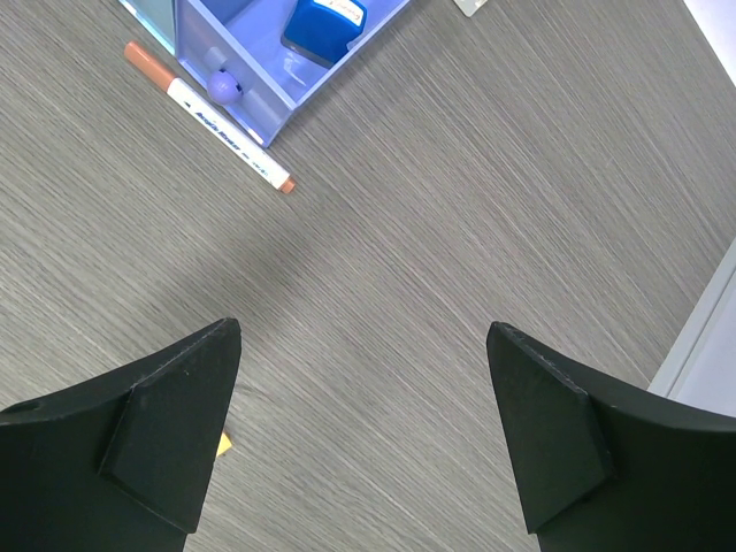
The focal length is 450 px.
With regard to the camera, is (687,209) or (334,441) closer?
(334,441)

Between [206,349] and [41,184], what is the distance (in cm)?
20.1

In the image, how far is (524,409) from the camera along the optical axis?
0.372ft

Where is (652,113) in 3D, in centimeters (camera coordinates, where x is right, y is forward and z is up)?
(27.4, 43.2, 15.7)

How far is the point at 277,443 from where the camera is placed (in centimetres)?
29.0

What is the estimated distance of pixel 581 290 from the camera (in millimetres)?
391

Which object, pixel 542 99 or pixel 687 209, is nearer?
pixel 542 99

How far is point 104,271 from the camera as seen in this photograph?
0.843 feet

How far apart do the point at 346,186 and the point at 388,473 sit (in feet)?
0.669

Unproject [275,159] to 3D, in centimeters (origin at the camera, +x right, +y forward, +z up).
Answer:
(-6.2, 29.5, 7.6)

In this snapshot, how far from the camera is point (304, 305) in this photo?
29.9cm

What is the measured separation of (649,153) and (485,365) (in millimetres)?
269

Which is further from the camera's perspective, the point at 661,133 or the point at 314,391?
the point at 661,133

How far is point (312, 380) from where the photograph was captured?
0.984 ft

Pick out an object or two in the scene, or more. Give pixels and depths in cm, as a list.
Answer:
- white marker (207, 116): 27.1 cm
- blue block (324, 22): 26.0 cm

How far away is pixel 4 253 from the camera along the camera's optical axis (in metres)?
0.239

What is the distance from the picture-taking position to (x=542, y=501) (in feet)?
0.334

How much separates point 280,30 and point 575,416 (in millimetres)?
300
